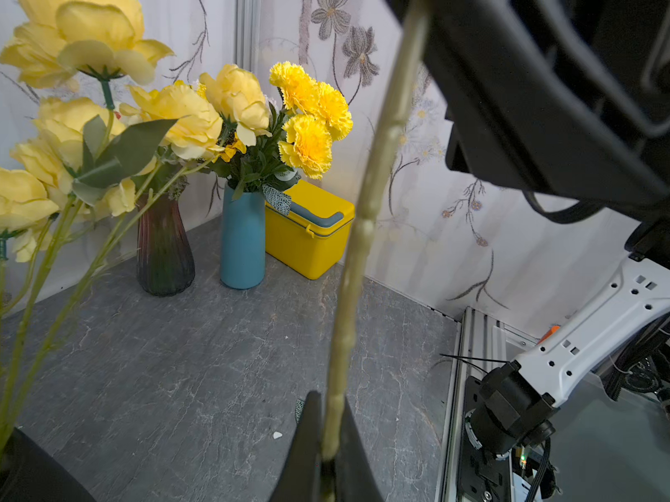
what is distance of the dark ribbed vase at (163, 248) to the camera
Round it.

20 in.

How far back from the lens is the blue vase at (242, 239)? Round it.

21 in.

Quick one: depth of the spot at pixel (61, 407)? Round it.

14 in.

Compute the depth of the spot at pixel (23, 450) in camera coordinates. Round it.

7 in.

